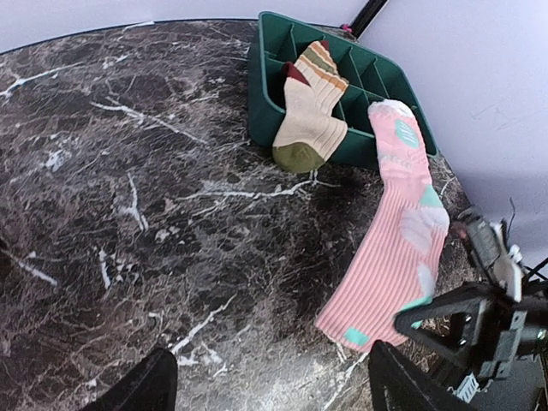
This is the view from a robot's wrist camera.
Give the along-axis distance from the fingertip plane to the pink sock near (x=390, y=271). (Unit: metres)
~0.135 m
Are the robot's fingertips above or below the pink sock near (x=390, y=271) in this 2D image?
below
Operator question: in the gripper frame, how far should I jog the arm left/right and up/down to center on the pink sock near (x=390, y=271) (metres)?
right: 0.107 m; down: 0.066 m
